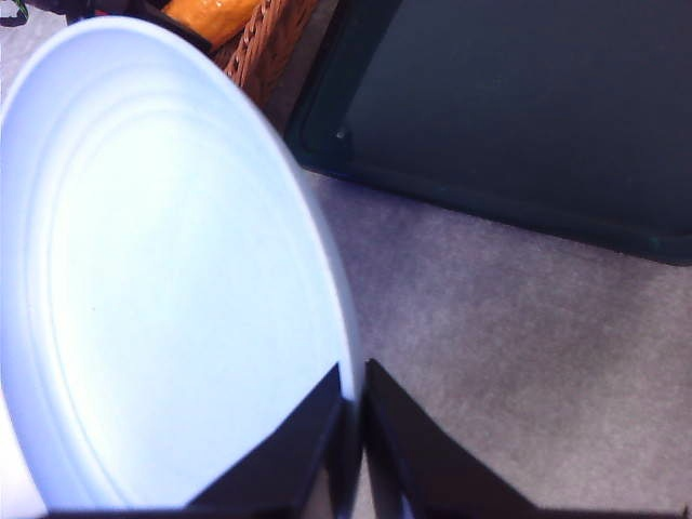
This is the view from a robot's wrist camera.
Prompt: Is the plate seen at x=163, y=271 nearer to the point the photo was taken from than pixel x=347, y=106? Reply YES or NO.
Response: YES

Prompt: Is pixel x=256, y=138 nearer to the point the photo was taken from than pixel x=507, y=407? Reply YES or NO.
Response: YES

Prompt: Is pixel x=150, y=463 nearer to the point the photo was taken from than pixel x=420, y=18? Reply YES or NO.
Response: YES

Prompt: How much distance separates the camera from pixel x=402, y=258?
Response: 28.6 cm

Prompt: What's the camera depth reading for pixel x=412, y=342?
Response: 27.1 cm

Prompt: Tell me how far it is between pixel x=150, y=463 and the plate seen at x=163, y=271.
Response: 7.2 cm

